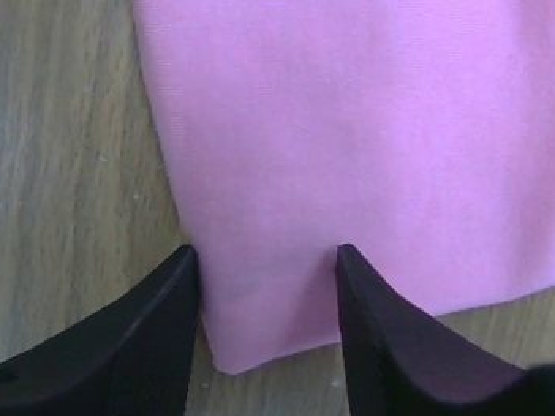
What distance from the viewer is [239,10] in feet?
0.47

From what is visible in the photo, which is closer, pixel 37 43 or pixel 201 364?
pixel 37 43

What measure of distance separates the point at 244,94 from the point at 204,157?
0.02 metres

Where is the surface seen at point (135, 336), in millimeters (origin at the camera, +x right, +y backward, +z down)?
(-21, -93, 19)

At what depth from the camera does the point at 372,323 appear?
0.10 metres

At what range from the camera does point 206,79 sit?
146mm

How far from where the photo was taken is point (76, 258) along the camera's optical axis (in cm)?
15.2

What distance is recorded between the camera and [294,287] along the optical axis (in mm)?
156

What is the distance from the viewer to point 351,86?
0.15m

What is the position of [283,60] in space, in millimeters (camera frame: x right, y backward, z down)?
(2, -147, -35)

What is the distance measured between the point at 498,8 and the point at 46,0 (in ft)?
0.35

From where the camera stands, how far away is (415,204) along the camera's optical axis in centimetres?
15.4

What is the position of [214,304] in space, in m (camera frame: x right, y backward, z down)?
(-0.016, -0.156, 0.024)

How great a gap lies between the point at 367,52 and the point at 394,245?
0.157 feet

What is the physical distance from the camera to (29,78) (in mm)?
143

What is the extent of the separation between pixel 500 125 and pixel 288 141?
5.3 cm

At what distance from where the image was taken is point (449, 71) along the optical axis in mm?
151

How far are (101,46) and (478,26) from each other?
0.09 metres

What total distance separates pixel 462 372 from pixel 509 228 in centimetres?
9.0
